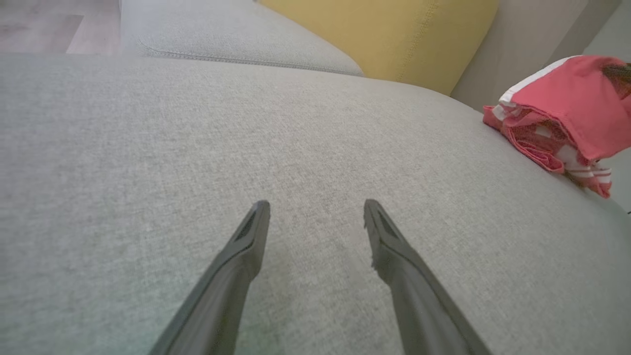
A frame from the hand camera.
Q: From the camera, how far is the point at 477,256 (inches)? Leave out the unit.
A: 5.8
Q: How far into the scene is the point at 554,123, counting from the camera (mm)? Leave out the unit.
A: 295
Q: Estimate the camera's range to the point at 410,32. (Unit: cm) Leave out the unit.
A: 60.1
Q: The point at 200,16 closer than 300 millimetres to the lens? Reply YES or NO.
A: NO.
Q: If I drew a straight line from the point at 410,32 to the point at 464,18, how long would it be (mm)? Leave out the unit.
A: 146
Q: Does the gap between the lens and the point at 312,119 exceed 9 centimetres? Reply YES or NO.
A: YES.
